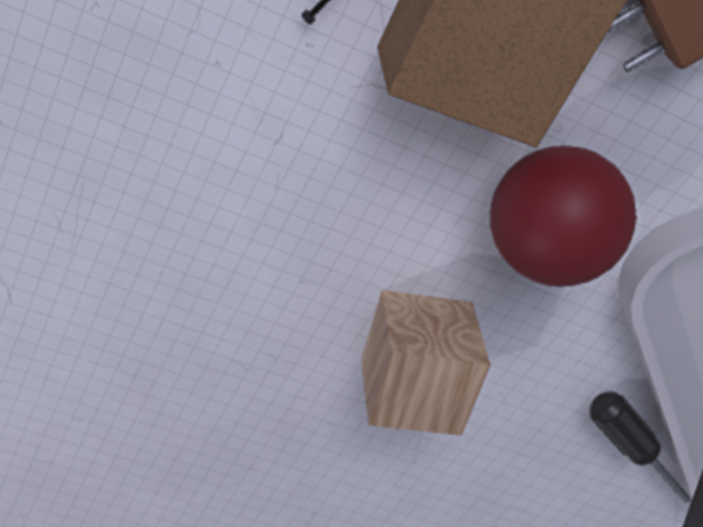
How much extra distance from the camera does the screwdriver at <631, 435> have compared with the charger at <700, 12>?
roughly 133 mm

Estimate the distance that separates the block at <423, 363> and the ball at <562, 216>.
roughly 90 mm

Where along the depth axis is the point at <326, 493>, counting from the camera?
roughly 499 mm

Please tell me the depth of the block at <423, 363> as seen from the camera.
roughly 387 mm

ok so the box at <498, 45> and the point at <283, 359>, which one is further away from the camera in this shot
the point at <283, 359>

